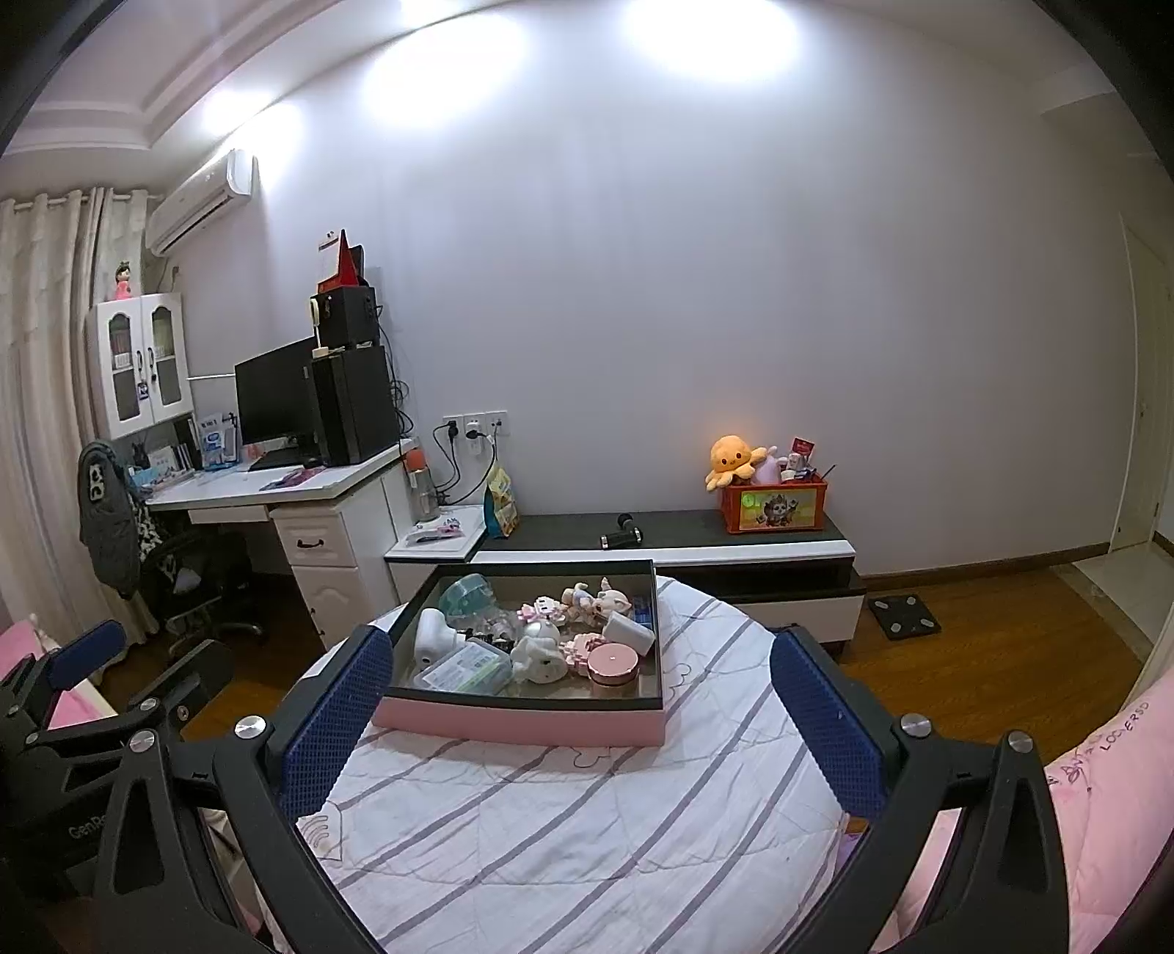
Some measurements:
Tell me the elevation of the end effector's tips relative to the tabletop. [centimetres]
about 23.9 centimetres
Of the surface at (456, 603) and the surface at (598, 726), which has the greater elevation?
the surface at (456, 603)
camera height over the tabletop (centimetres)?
about 31.8 centimetres
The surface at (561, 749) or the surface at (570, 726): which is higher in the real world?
the surface at (570, 726)
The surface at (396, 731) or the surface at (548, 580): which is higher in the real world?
the surface at (548, 580)
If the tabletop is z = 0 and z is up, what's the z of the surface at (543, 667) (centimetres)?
about 2.8 centimetres
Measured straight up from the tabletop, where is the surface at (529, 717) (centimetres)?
about 3.7 centimetres
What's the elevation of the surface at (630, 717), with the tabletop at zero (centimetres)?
about 3.7 centimetres
